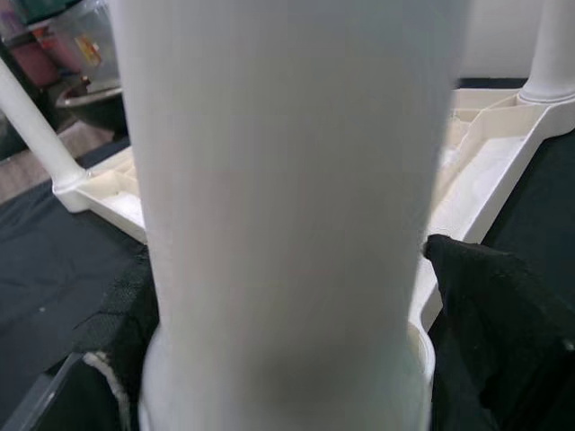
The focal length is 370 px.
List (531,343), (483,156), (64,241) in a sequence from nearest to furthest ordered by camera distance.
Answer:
(531,343)
(483,156)
(64,241)

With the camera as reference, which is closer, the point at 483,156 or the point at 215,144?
the point at 215,144

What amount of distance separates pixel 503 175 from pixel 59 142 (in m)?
0.50

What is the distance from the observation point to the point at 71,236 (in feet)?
1.54

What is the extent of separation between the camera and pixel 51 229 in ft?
1.67

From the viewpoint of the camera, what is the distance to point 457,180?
312 mm

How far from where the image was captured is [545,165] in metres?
0.31

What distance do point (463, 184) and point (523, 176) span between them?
0.165 feet

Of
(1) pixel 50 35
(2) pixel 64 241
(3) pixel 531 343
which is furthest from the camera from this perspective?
(1) pixel 50 35

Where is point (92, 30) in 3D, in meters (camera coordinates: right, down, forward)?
(-0.373, -0.355, 0.680)

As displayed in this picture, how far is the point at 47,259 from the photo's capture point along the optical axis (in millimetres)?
439

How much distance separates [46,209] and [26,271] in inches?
7.08

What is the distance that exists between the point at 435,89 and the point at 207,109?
2.9 centimetres

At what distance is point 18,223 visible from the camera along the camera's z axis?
565mm

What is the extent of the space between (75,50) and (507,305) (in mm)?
931

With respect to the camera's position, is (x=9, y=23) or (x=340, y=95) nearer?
(x=340, y=95)

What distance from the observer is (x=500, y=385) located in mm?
69

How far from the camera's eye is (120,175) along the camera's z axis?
48.1cm

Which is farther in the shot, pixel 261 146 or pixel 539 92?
pixel 539 92

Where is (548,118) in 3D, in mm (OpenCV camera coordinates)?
(237, -92, 329)

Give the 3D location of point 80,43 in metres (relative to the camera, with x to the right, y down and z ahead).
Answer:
(-0.427, -0.359, 0.736)

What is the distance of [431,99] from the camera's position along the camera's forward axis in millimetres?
46

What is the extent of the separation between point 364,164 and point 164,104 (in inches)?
1.33
